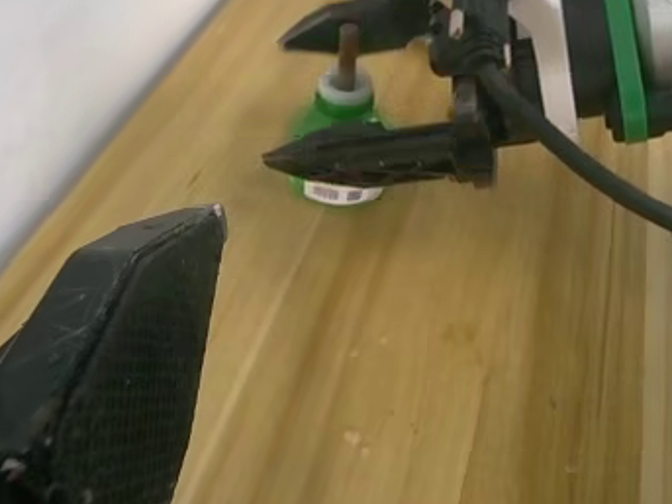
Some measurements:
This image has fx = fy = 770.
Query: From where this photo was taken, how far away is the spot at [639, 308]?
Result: I'd say 305 millimetres.
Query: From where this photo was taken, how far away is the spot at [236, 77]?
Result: I'd say 385 millimetres.
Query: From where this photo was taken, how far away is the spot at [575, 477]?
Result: I'd say 261 millimetres.
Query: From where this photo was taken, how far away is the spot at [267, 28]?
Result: I'd say 415 millimetres.
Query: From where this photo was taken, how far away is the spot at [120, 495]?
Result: I'd say 74 millimetres.
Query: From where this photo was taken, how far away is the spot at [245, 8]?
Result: I'd say 426 millimetres.
